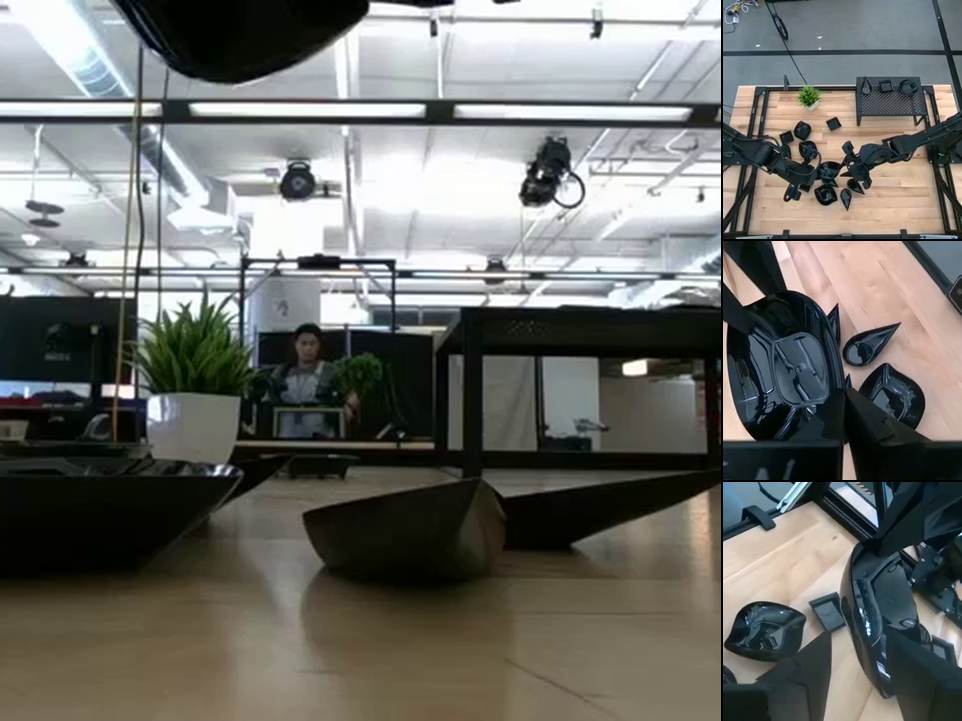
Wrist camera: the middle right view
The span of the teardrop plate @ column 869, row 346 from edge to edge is 4 centimeters.
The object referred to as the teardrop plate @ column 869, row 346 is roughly 8 centimeters long.
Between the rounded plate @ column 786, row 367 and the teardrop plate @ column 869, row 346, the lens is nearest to the rounded plate.
